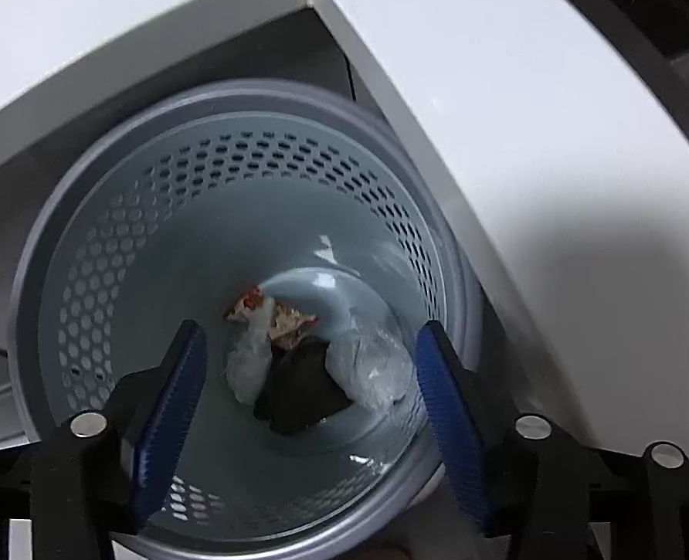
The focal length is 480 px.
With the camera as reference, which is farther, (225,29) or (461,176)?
(225,29)

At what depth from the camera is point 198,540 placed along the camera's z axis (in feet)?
0.657

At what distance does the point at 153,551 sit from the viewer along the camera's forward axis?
189 millimetres

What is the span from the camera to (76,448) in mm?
67

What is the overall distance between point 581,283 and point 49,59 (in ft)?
0.871

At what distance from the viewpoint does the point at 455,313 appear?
0.664 ft

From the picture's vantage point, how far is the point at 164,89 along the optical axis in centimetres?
24.9

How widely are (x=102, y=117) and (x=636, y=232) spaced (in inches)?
11.06

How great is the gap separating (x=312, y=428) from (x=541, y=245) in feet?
1.155

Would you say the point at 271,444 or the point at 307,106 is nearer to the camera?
the point at 307,106

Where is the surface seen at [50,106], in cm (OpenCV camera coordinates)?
(-16.0, -9.2, 21.0)

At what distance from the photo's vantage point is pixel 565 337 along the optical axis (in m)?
0.131

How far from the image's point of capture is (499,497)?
69 millimetres

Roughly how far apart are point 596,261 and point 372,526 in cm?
13.8

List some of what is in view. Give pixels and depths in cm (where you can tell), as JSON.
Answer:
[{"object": "dark scrap", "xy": [301, 394], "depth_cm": 43.1}, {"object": "red-and-white wrapper", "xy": [282, 313], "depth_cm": 42.4}, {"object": "clear plastic bag", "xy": [375, 367]}]

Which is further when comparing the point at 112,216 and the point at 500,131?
the point at 112,216

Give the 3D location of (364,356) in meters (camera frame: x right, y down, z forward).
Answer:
(0.017, 0.064, 0.396)

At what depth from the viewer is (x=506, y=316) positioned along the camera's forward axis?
154 mm
